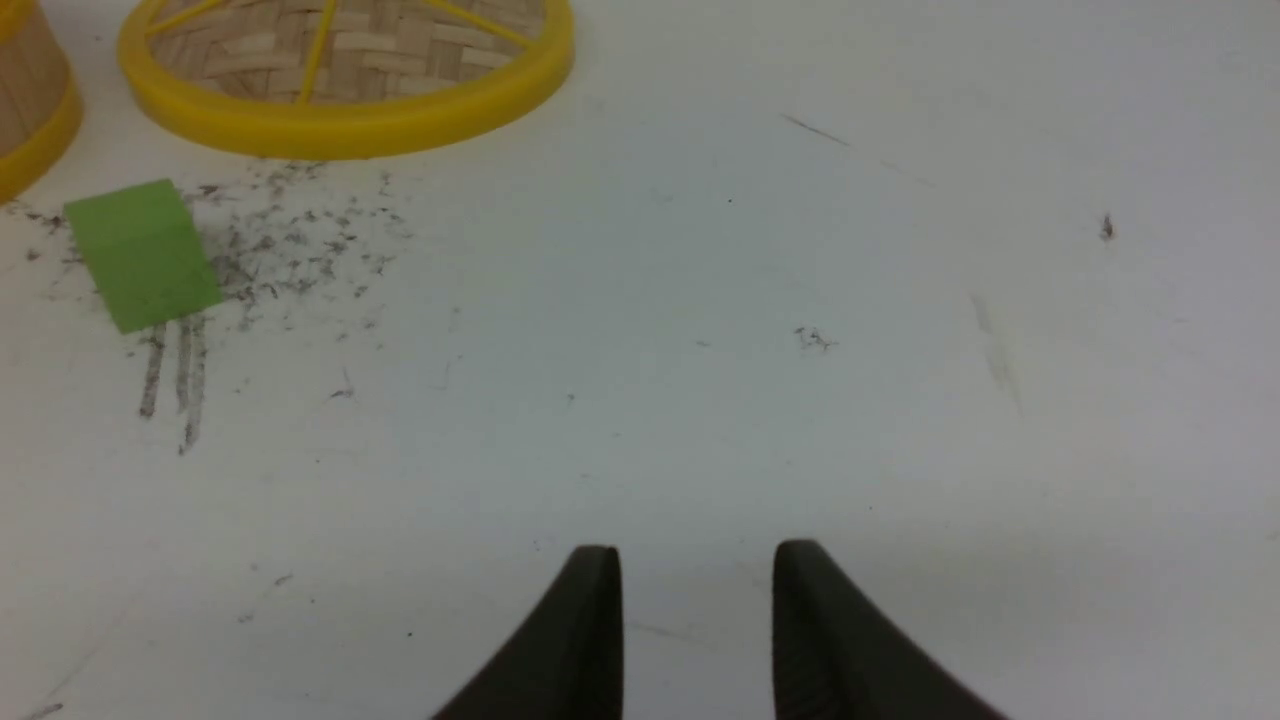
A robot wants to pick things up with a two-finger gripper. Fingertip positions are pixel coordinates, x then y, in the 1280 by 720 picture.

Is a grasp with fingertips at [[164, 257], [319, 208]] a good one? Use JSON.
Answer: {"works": false, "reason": "finger_hits_object"}

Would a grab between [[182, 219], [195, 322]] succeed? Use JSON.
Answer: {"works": true}

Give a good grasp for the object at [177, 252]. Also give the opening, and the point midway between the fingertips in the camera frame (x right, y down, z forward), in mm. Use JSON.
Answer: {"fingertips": [[65, 302], [237, 250]], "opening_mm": 57, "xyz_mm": [-177, -35, 319]}

